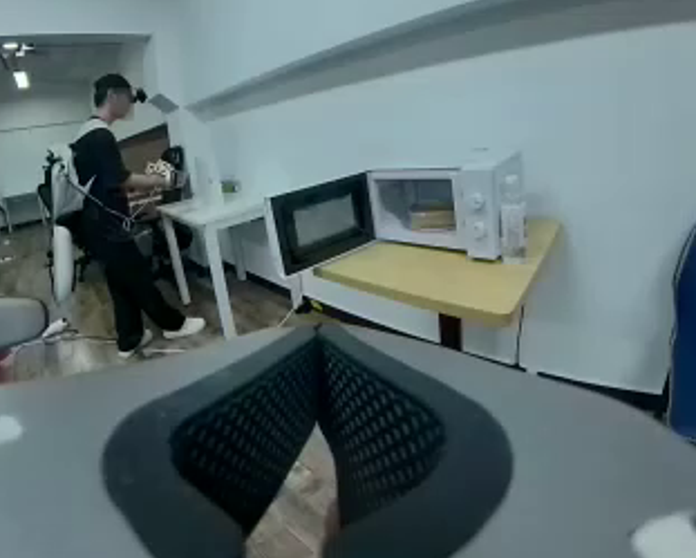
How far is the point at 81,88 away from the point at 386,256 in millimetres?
6418

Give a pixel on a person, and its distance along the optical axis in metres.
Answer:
[115, 207], 1.490 metres

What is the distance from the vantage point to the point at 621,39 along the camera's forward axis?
70.1 centimetres

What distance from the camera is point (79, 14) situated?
5.200ft

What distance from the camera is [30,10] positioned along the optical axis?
4.323ft

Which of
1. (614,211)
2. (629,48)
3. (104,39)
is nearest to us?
(629,48)

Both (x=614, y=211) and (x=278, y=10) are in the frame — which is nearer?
(x=614, y=211)

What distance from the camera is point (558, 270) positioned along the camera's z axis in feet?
3.866

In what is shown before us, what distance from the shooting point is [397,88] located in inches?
50.62

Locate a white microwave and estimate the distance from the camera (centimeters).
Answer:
(488, 202), 82.8 centimeters

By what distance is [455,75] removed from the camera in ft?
3.606

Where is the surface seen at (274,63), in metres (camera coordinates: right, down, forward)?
(-0.391, -1.116, 1.503)

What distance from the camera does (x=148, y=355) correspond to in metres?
1.855

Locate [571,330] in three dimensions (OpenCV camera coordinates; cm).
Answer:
(85.0, 24.0, 123.5)

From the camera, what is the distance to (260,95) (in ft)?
6.228

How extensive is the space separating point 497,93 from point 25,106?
6.661 m

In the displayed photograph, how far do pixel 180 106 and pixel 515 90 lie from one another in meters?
2.615

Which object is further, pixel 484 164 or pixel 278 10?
pixel 278 10

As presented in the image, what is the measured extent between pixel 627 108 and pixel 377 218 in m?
0.894
